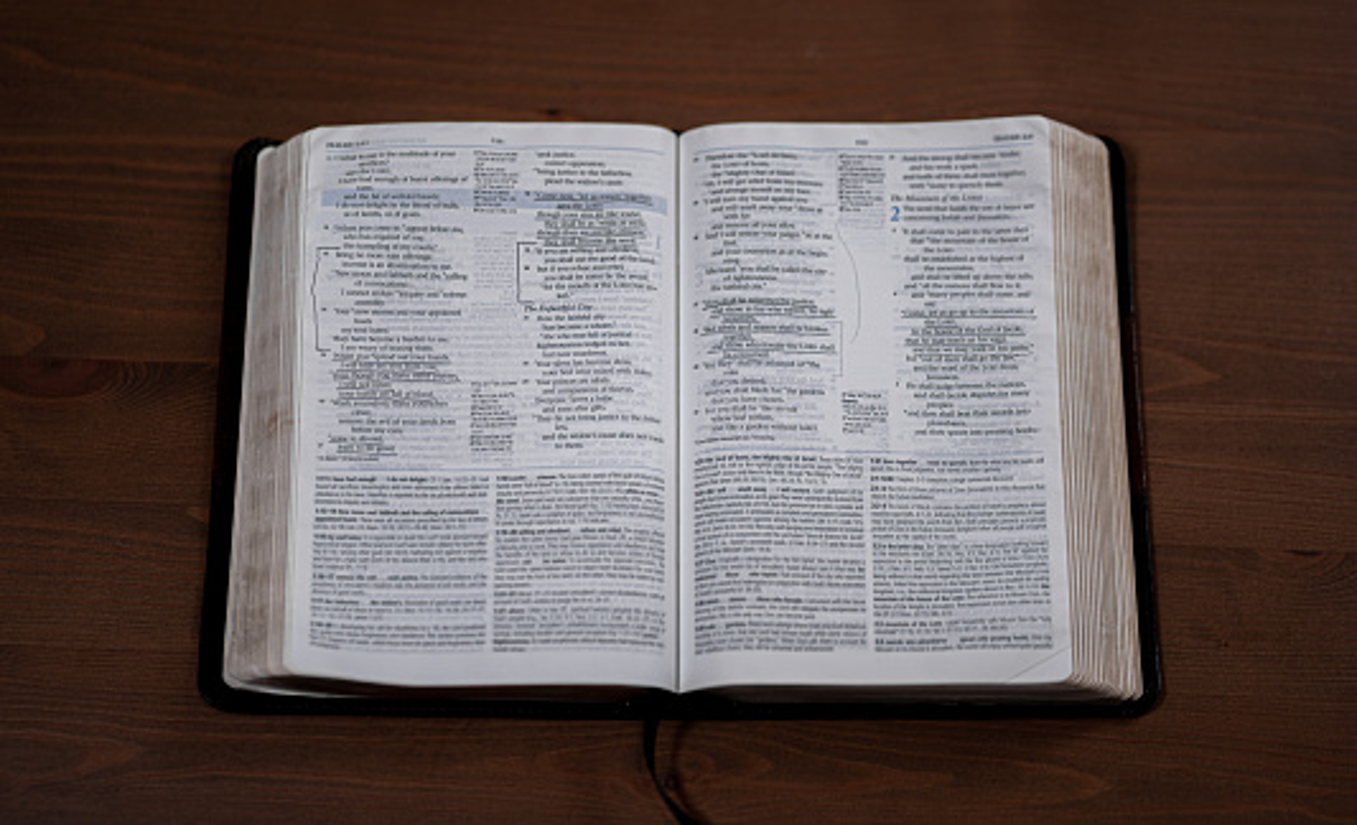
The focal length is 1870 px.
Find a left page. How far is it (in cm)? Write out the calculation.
Pixel: (485, 406)
Opposite edges: (479, 681), (490, 126)
Apparent size = sqrt((490 - 479)^2 + (681 - 126)^2) = 555 px
True size ≈ 21.9 cm
Distance = focal length * true size / apparent size = 1870 * 21.9 / 555 = 73.8 cm
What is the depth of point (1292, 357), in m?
0.770
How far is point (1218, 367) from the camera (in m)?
0.769
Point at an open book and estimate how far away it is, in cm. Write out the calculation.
Pixel: (681, 416)
Opposite edges: (245, 416), (1124, 416)
Apparent size = 1124 - 245 = 879 px
True size ≈ 34.7 cm
Distance = focal length * true size / apparent size = 1870 * 34.7 / 879 = 73.8 cm
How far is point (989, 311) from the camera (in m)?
0.749
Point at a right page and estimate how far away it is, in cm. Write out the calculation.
Pixel: (869, 408)
Opposite edges: (864, 128), (879, 683)
Apparent size = sqrt((879 - 864)^2 + (683 - 128)^2) = 555 px
True size ≈ 22.0 cm
Distance = focal length * true size / apparent size = 1870 * 22.0 / 555 = 74.1 cm
